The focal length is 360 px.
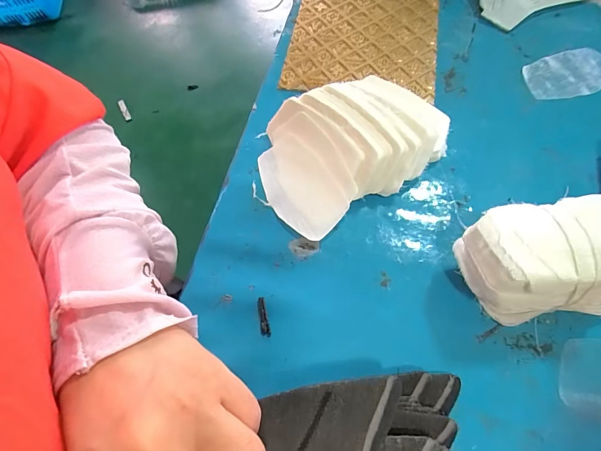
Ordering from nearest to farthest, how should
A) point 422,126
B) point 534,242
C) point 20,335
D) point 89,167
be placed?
1. point 20,335
2. point 534,242
3. point 89,167
4. point 422,126

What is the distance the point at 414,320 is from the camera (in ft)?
0.842

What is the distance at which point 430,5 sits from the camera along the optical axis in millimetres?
382

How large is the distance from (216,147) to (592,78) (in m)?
1.028

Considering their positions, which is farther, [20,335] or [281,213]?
[281,213]

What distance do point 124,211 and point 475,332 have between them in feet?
0.834

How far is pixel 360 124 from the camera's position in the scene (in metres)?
0.274

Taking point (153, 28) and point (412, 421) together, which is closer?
point (412, 421)

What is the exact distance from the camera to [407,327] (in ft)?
0.836

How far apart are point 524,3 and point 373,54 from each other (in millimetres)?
168

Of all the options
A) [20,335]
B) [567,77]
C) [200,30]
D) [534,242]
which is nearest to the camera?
[20,335]

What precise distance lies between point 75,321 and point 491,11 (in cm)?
45.1

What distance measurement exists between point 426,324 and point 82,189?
0.821 feet

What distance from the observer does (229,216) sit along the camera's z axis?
0.295 metres

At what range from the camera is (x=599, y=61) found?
1.120 feet

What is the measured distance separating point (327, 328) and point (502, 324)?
121 mm

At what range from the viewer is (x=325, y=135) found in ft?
0.925

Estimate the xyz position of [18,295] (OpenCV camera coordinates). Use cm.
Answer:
(-12.9, 3.2, 16.4)

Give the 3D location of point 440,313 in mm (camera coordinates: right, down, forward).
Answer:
(101, 64, 257)

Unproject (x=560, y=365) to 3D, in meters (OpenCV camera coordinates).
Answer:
(0.174, 0.094, 0.238)

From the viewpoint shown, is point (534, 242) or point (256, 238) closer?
point (534, 242)

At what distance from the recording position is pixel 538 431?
225mm

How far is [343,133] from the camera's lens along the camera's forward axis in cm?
27.6
